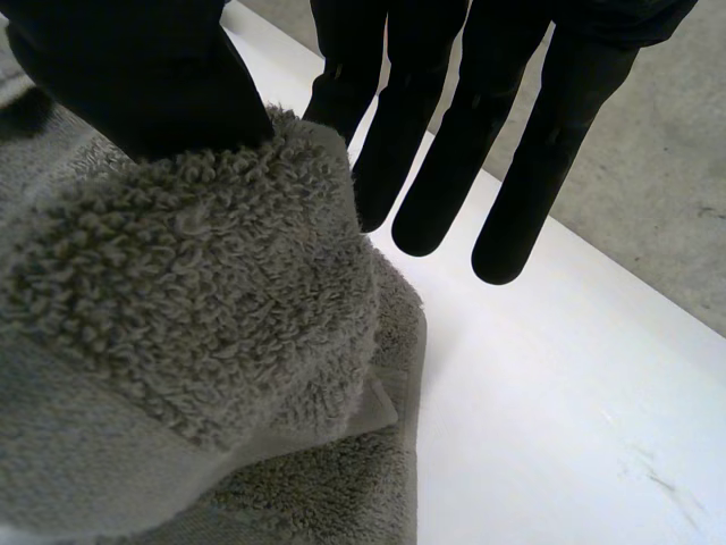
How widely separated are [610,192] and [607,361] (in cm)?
23.4

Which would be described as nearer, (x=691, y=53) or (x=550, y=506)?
(x=550, y=506)

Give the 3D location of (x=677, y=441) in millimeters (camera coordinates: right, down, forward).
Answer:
(293, 158, 406)

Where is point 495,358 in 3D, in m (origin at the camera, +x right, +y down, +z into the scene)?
(0.118, 0.077, 0.387)

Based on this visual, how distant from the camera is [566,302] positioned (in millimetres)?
475

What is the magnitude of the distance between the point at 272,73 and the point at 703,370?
592 mm

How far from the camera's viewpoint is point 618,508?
0.339 m

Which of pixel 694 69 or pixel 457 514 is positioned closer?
pixel 457 514

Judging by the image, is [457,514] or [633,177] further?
[633,177]

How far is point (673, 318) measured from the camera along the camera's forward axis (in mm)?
537

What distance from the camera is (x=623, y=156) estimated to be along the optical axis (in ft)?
1.775

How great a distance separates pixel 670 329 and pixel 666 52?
314 millimetres

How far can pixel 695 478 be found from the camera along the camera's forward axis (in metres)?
0.385

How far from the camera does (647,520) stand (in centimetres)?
34.1

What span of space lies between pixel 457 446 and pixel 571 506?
0.319ft

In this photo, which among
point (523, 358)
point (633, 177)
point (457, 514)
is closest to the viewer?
point (457, 514)

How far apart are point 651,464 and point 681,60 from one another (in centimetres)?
42.5

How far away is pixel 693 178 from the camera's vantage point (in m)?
0.514

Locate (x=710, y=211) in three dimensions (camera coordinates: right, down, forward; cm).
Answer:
(41.0, -6.7, 51.6)

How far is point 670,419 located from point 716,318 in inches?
8.15

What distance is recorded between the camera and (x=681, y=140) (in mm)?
509

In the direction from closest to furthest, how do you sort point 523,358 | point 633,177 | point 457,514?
point 457,514 → point 523,358 → point 633,177

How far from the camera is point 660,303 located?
1.801ft
